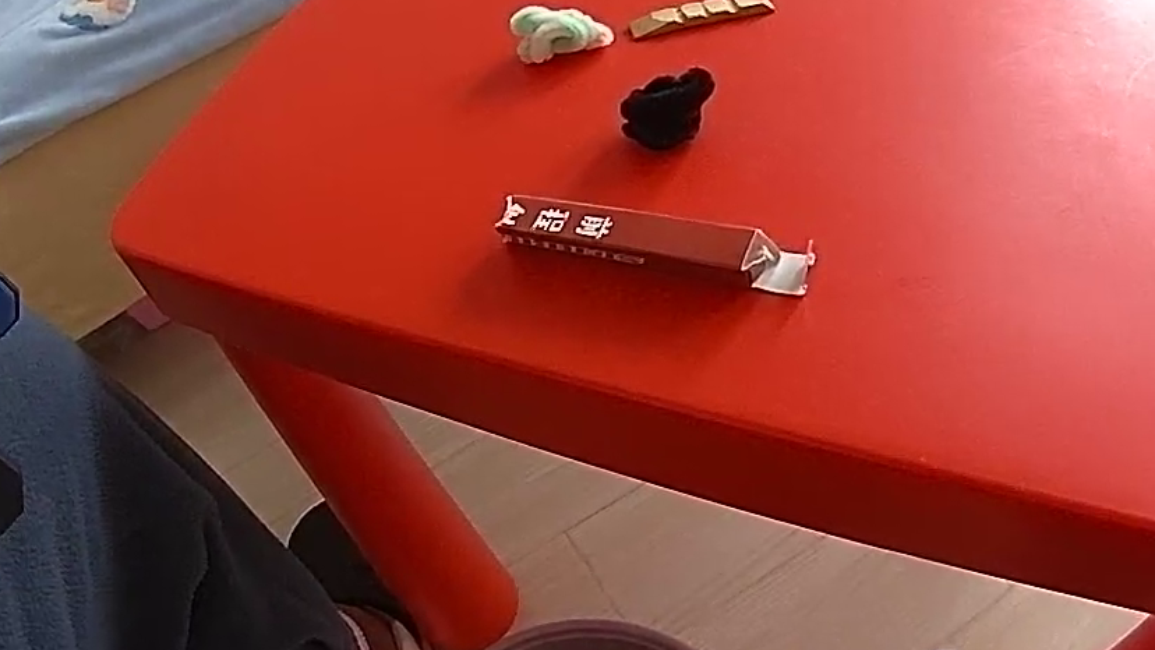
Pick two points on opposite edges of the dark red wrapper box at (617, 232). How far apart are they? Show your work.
True size ≈ 9.4 cm
Opposite edges: (501, 210), (810, 271)
Apparent size = √((810 - 501)² + (271 - 210)²) = 315 px
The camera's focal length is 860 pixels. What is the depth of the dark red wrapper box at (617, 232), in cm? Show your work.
Depth = focal length × true size / apparent size = 860 × 9.4 / 315 = 25.7 cm
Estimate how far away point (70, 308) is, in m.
0.810
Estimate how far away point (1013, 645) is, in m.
0.595
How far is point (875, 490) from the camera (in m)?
0.211
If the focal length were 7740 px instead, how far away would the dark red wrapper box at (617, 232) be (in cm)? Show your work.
Depth = focal length × true size / apparent size = 7740 × 9.4 / 315 = 231.0 cm
